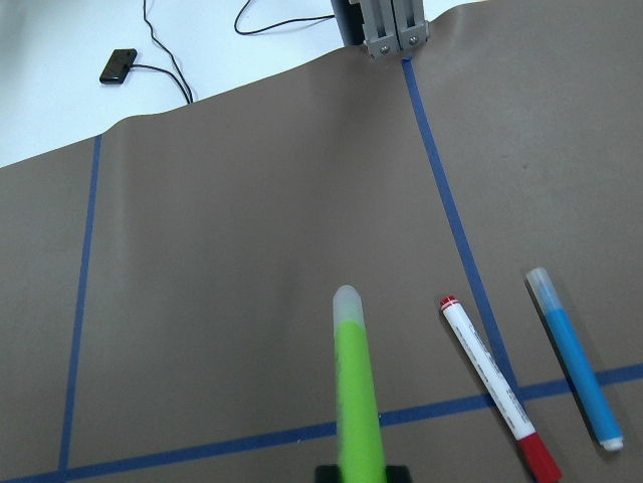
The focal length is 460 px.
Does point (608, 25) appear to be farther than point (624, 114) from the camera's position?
Yes

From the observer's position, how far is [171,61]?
0.800 meters

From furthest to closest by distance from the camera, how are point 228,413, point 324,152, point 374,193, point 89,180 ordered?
1. point 89,180
2. point 324,152
3. point 374,193
4. point 228,413

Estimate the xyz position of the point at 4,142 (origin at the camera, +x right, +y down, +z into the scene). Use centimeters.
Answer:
(-57.3, -17.6, 83.4)

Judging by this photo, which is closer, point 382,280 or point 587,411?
point 587,411

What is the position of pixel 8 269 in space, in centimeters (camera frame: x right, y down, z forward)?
(-37.4, 3.5, 55.1)

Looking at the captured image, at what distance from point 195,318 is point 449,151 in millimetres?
297

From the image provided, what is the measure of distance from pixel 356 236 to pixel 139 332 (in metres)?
0.237

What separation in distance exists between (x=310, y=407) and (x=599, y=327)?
9.26 inches

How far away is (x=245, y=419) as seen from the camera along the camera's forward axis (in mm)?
398

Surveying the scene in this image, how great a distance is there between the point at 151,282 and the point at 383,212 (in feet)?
0.826

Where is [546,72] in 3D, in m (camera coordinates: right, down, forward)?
(0.223, -0.166, 0.460)

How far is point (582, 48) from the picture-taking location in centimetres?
46.0

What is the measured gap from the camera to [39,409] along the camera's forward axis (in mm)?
458

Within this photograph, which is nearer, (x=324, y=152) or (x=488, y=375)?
(x=488, y=375)

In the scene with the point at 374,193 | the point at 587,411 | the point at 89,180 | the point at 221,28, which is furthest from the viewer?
the point at 221,28

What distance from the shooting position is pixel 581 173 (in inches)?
16.05

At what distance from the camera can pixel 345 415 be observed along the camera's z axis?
0.526 feet

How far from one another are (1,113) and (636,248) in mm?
1028

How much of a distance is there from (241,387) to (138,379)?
0.358 ft

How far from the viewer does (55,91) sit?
0.857 m

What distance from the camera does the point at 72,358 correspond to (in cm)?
47.3

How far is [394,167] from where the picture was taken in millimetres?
463
